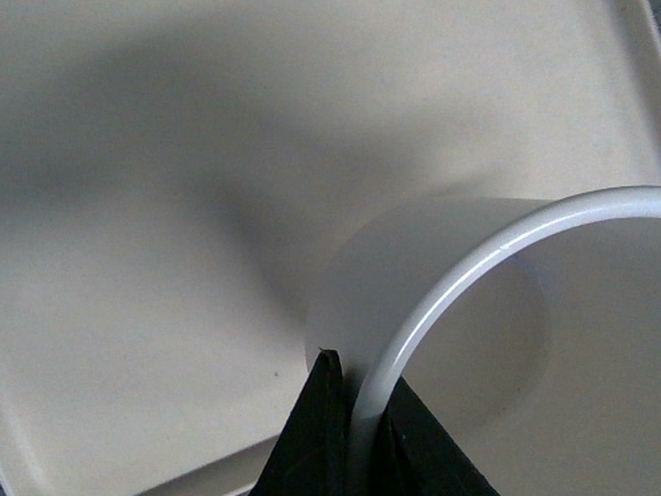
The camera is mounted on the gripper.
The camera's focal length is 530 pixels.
the point at (271, 398) further than 10 centimetres from cam

yes

Straight-line distance, the point at (174, 178) to the point at (271, 398), in centimetres? Round it. Don't use digits.

nine centimetres

Who's farther from the camera here, the point at (659, 204) or the point at (17, 351)?

the point at (17, 351)

Who's closer to the camera, the point at (496, 43) or the point at (67, 208)?

the point at (67, 208)

